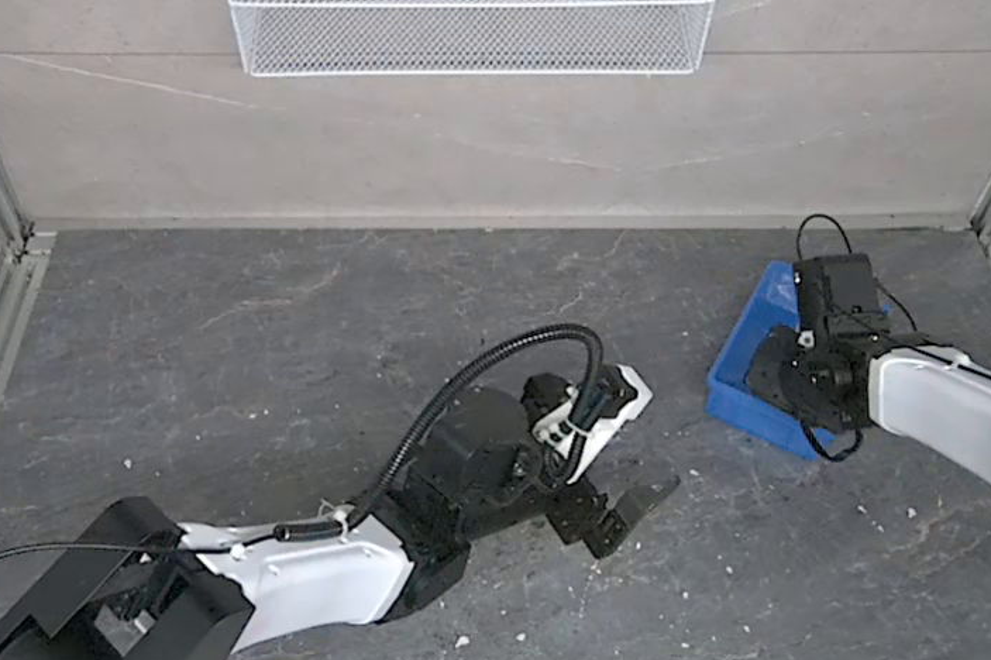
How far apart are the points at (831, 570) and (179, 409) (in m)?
0.66
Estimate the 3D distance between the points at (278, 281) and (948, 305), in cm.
76.6
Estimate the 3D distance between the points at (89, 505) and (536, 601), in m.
0.44
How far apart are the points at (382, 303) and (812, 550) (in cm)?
51.8
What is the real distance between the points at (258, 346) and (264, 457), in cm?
14.4
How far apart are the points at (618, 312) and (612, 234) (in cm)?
12.2
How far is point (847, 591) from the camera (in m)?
0.94
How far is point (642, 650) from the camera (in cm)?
90.6
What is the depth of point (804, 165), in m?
1.20
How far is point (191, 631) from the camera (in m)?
0.48
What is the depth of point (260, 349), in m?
1.12
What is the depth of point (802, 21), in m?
1.06
